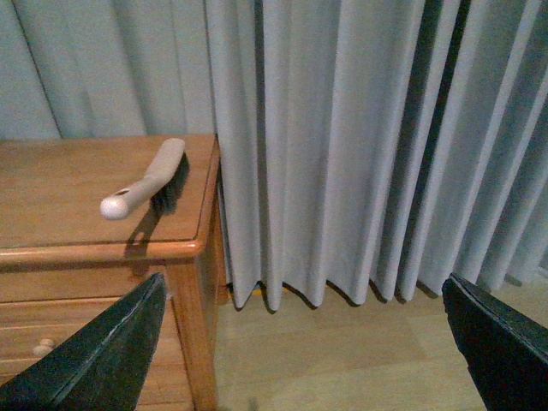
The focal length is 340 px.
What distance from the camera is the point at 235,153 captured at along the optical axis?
2.420 ft

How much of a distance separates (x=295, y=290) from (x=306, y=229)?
244mm

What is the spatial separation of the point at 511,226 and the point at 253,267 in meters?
0.722

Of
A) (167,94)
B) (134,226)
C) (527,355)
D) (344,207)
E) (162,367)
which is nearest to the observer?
(527,355)

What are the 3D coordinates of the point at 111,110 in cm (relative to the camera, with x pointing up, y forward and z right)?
(20.5, 70.5, -33.8)

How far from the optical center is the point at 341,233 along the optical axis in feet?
3.042

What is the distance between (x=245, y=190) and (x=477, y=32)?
55.9 cm

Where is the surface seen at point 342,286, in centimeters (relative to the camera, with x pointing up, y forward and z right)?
(-22.8, 101.0, 20.1)

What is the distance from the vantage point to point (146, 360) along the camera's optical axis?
0.291 ft

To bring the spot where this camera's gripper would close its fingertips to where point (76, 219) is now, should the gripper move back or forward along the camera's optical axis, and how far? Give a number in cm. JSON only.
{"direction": "forward", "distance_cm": 35.3}

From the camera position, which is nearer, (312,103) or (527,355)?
(527,355)

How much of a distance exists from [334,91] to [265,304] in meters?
0.630

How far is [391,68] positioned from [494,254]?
67.7 cm

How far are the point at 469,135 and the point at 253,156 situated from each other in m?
0.500

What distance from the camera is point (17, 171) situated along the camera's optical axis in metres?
0.583

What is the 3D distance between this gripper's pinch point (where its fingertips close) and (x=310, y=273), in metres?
0.861

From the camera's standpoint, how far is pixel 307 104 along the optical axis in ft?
2.408

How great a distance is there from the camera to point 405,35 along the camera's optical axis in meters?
0.625

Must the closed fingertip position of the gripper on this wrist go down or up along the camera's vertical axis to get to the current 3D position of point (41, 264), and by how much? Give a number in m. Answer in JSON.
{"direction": "down", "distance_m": 0.044}

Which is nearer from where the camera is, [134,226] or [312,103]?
[134,226]

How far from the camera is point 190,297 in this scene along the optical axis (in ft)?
1.570

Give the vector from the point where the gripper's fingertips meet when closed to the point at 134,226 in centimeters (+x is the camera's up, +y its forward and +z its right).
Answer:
(0.0, 34.3, -18.9)

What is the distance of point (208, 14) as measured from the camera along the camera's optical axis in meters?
0.613

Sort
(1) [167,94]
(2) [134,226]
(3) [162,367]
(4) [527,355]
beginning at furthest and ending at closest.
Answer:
1. (1) [167,94]
2. (3) [162,367]
3. (2) [134,226]
4. (4) [527,355]

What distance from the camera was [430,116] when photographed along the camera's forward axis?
719mm

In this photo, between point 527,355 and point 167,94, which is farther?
point 167,94

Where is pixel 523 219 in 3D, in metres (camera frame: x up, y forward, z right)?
(-0.027, 0.910, 0.672)
